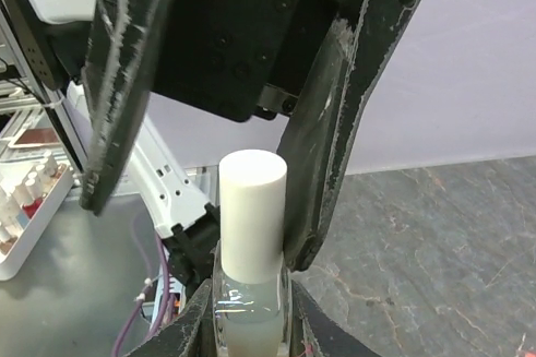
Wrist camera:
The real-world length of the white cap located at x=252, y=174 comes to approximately 3.3 cm.
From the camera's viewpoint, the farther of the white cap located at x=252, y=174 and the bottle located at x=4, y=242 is the bottle.
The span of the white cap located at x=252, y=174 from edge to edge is 1.4 cm.
